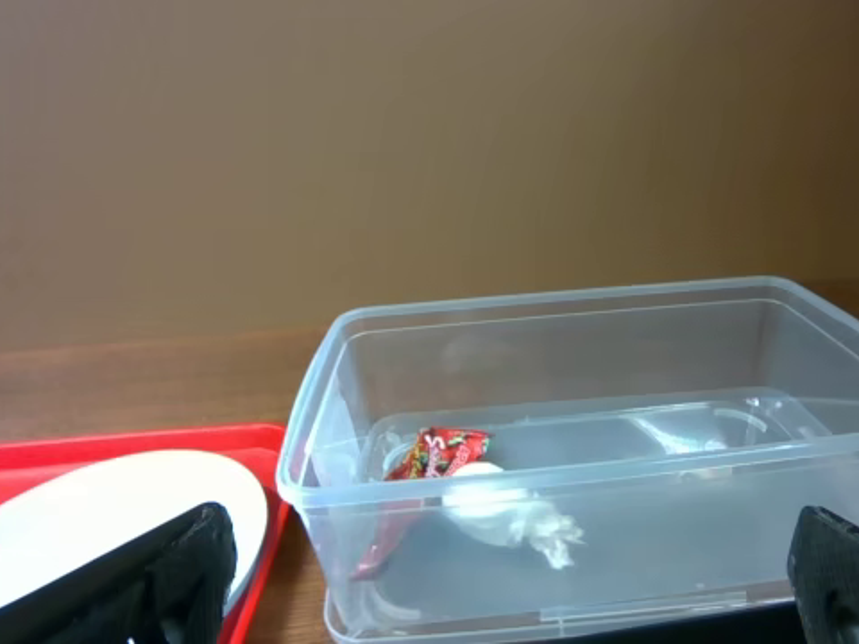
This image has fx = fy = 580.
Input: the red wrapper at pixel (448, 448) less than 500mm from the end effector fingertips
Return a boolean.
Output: true
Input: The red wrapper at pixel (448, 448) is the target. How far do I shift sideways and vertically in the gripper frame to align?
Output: 44mm left, 169mm down
